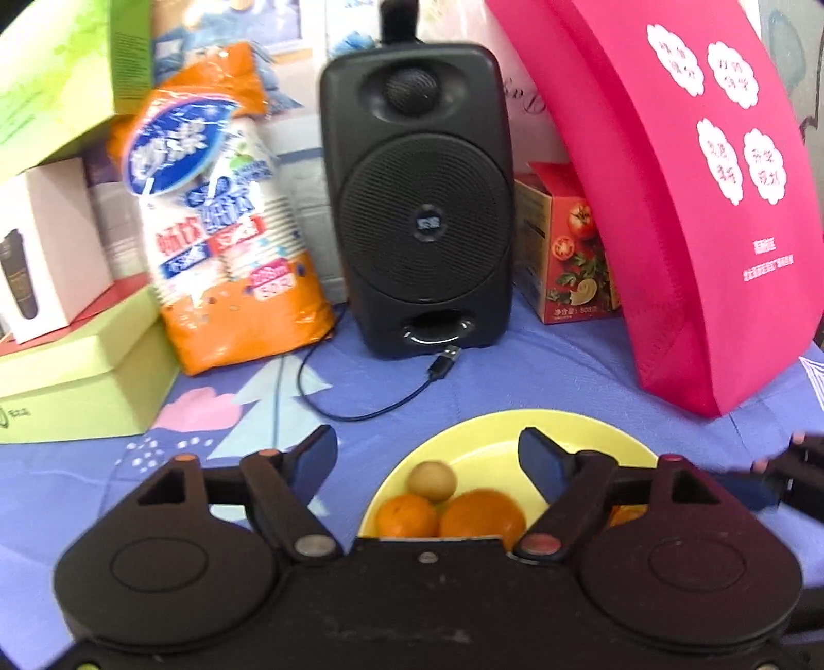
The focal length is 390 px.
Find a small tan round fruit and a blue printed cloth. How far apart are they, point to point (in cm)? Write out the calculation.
Small tan round fruit: pixel (433, 480), depth ~ 20.0 cm
Blue printed cloth: pixel (224, 415), depth ~ 26.4 cm
Offset in the image plane ~ 16.1 cm
Depth offset = 26.4 - 20.0 = 6.4 cm
Total distance = sqrt(offset in the image plane**2 + depth offset**2) = sqrt(16.1**2 + 6.4**2) = 17.3 cm
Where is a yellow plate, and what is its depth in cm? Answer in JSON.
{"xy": [479, 447], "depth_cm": 22.7}
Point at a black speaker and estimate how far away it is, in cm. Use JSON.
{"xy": [413, 117], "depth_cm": 21.4}
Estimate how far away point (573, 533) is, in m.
0.061
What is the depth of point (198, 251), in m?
0.259
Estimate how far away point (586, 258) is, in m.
0.291
